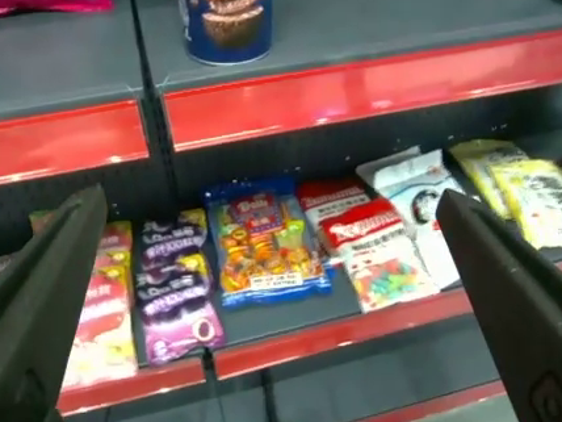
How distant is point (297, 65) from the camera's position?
30.2 cm

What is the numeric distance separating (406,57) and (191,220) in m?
0.498

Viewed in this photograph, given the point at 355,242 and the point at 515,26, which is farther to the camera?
the point at 355,242

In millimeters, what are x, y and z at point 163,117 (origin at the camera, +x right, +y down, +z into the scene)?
(-82, -65, 296)

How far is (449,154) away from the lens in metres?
0.904

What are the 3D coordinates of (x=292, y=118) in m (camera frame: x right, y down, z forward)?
(0.008, -0.065, 0.310)

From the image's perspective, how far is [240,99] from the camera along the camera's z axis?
294 millimetres

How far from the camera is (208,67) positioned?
302 millimetres

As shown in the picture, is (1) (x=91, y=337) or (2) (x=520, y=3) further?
(1) (x=91, y=337)

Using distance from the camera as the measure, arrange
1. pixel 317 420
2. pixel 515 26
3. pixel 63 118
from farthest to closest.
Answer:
1. pixel 317 420
2. pixel 515 26
3. pixel 63 118

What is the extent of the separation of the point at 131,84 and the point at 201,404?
2.491 feet

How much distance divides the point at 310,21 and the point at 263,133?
0.116 m

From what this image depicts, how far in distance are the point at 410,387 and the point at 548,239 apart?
47.9cm

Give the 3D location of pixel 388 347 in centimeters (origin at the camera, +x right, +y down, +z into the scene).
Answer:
(25.5, 32.8, 105.0)

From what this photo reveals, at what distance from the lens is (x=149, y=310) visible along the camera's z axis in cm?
62.8

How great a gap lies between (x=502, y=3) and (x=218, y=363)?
0.530 meters

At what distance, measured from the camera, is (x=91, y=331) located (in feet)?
1.949

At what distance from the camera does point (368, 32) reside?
0.338m

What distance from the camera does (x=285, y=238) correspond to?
2.292ft

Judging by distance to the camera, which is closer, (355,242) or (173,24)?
(173,24)

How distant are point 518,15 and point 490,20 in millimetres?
29

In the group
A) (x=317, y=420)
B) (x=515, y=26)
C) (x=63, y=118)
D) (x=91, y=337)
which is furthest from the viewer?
(x=317, y=420)

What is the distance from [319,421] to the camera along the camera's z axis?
3.152ft
